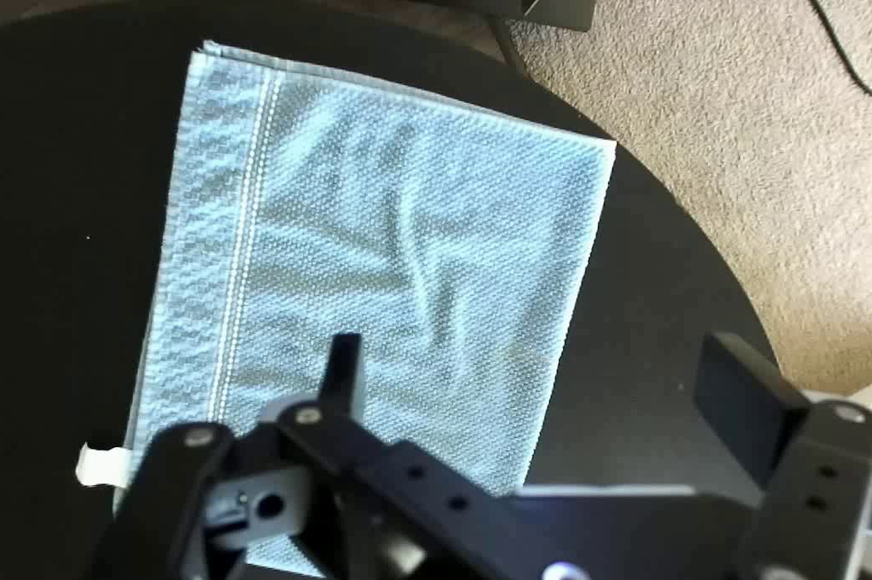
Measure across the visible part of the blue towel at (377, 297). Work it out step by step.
Physical size: about 33.8 cm
Edges: (161, 252), (564, 337)
Size in the image = sqrt((564 - 161)^2 + (337 - 252)^2) = 412 px
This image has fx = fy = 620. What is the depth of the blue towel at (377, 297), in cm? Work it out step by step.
Distance from the camera = focal length * physical size / size in the image = 620 * 33.8 / 412 = 50.9 cm
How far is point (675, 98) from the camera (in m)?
1.22
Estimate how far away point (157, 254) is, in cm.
48.7
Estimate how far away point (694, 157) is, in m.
1.25
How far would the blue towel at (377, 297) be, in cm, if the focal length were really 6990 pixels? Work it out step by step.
Distance from the camera = focal length * physical size / size in the image = 6990 * 33.8 / 412 = 573.5 cm
